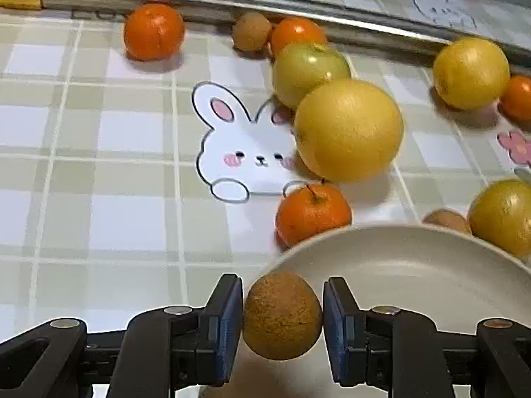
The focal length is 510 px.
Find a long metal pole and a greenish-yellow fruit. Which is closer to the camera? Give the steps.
Long metal pole: at (289, 6), depth ≈ 36.5 cm
Greenish-yellow fruit: at (309, 71), depth ≈ 29.1 cm
Compare the depths: 29.1 < 36.5
Answer: greenish-yellow fruit
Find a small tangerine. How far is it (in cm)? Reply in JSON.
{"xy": [522, 98], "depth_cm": 36.9}
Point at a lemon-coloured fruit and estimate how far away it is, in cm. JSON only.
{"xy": [470, 71], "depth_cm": 34.1}
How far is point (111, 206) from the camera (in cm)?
23.6
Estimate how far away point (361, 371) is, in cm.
10.3
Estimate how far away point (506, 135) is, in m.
0.368
